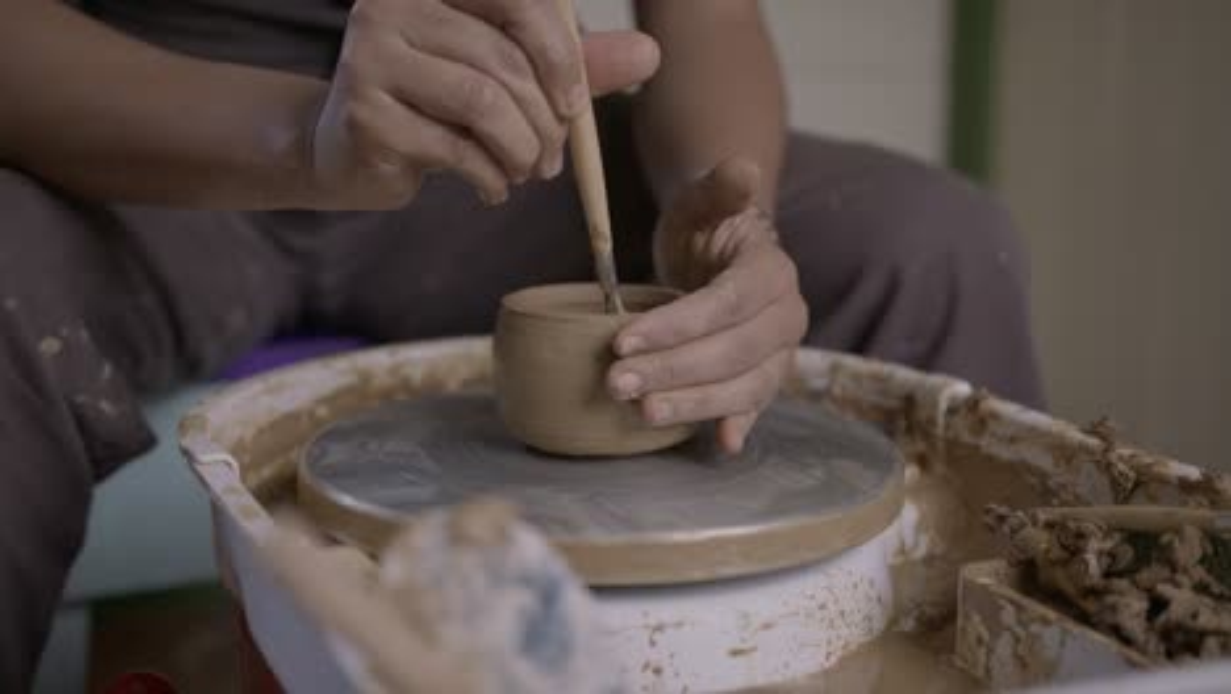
Seen from the camera, the spot at (948,303) lies at a depth of one thousand one hundred fifty-nine millimetres.
The clay pot at (572,371) sits eight hundred ninety-four millimetres from the camera.
The estimated depth of the spot at (871,169) from the camera is one thousand two hundred five millimetres.
As the crow flies, the spot at (253,435) to the clay pot at (572,371) is one hundred ninety-one millimetres.
The camera is separated from the spot at (253,435) by nine hundred ninety-eight millimetres.
The depth of the spot at (382,364) is one thousand ninety-eight millimetres.
The distance separating the spot at (871,169) and the spot at (382,364) is roughly three hundred seventeen millimetres.
